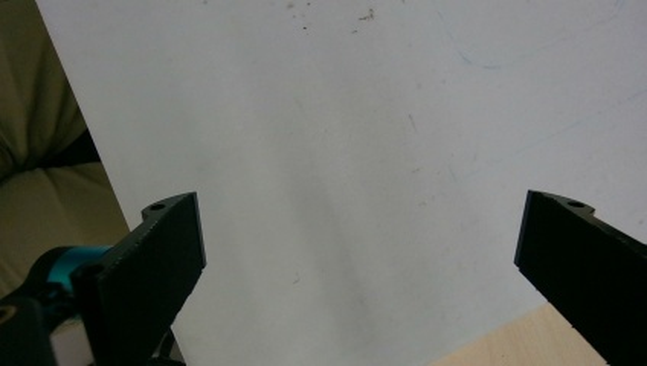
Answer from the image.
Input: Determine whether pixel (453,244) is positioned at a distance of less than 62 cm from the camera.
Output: Yep
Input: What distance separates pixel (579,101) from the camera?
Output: Depth: 29 cm.
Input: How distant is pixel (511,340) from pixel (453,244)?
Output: It comes to 10 cm.
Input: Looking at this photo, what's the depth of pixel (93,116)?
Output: I'd estimate 26 cm.
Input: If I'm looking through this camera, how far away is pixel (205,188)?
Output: 26 cm or so.
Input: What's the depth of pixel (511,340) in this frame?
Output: Pixel (511,340) sits about 28 cm away.
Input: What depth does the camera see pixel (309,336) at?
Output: 26 cm, roughly.
